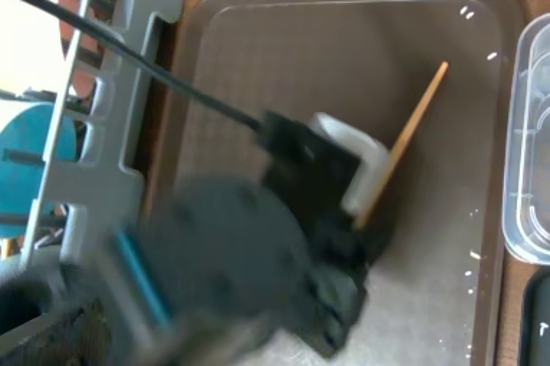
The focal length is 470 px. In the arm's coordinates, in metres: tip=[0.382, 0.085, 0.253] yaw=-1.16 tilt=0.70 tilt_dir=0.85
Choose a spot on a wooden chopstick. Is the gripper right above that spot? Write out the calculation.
Wooden chopstick: pixel (408, 135)
Spot straight below the gripper: (452, 283)
Offset right in the image ~ -0.028 m
Offset up in the image ~ 0.109 m
Image right, in the arm's axes = (cos(yaw), sin(yaw)) = (cos(-1.16), sin(-1.16)) = (0.399, -0.917)
Image up, in the arm's axes = (-sin(yaw), cos(yaw)) = (0.917, 0.399)
Move = offset right * image right + offset up * image up = -0.028 * (0.399, -0.917) + 0.109 * (0.917, 0.399) = (0.089, 0.069) m
Target = tip + move = (0.382, 0.085) + (0.089, 0.069) = (0.471, 0.154) m
Length of the move = sqrt(0.089**2 + 0.069**2) = 0.113 m
Lined up (within 0.02 m)? 0.113 >= 0.02, so no
